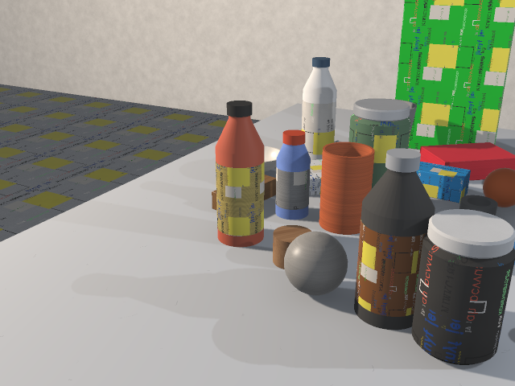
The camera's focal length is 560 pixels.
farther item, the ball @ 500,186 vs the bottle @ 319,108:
the bottle
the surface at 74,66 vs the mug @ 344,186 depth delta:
143 in
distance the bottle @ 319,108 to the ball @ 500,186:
13 in
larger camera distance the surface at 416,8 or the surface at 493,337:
the surface at 416,8
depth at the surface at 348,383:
19 in
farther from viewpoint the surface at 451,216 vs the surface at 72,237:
the surface at 72,237
